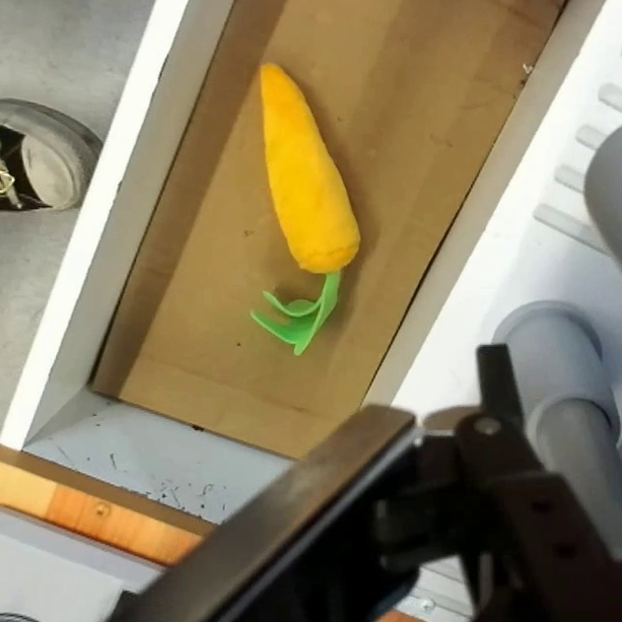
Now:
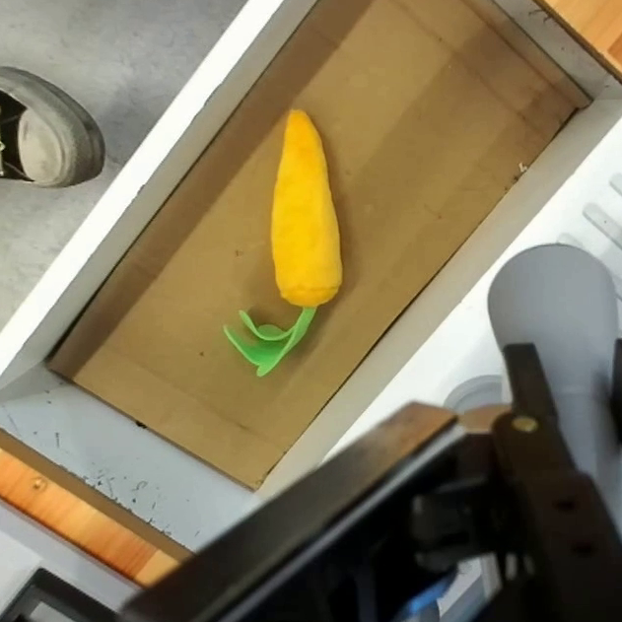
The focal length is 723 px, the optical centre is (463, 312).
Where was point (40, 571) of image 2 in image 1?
[125, 593]
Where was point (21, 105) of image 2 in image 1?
[18, 134]
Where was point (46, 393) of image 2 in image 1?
[94, 417]
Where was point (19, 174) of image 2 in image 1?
[36, 203]
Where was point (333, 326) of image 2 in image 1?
[365, 287]
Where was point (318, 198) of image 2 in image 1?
[312, 154]
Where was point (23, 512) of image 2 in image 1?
[94, 539]
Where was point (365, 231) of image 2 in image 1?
[373, 179]
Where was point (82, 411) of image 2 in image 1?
[134, 427]
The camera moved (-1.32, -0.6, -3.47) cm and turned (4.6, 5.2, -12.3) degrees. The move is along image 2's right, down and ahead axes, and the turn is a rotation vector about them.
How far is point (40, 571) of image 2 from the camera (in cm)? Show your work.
Match in image 1: (125, 593)
Lens distortion: small
With the camera's turn undone = (125, 593) rotated by (-4.6, -5.2, 12.3) degrees = (-36, 585)
Parallax in x = -36 − 40 = -76 px
Pixels from centre = -36 − 463 = -499 px
Depth = (focal length × move right − pixels from centre × move ahead) / parallax = (723 × (-1.32) − (-499) × (-3.47)) / (-76) = (-954.36 − 1731.53) / (-76) = -2685.89 / (-76) = 35.3 cm
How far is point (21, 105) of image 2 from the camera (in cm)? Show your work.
Match in image 1: (18, 134)
Lens distortion: small
With the camera's turn undone = (18, 134) rotated by (-4.6, -5.2, 12.3) degrees = (-21, 85)
Parallax in x = -21 − 21 = -42 px
Pixels from centre = -21 − 463 = -484 px
Depth = (focal length × move right − pixels from centre × move ahead) / parallax = (723 × (-1.32) − (-484) × (-3.47)) / (-42) = (-954.36 − 1679.48) / (-42) = -2633.84 / (-42) = 62.7 cm
